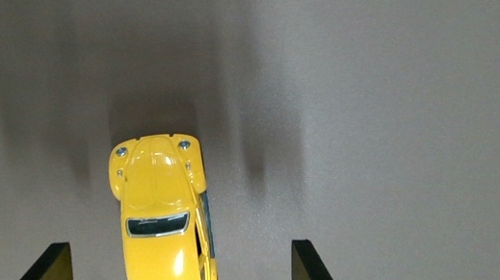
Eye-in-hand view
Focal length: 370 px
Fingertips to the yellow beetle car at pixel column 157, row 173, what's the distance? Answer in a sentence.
Measured at the fingertips, my distance to the yellow beetle car at pixel column 157, row 173 is 0.034 m.
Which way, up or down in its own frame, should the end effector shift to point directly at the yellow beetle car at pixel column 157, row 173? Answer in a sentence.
In the gripper's own frame, the vertical direction toward the yellow beetle car at pixel column 157, row 173 is up.
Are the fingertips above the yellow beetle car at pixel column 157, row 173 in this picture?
No.
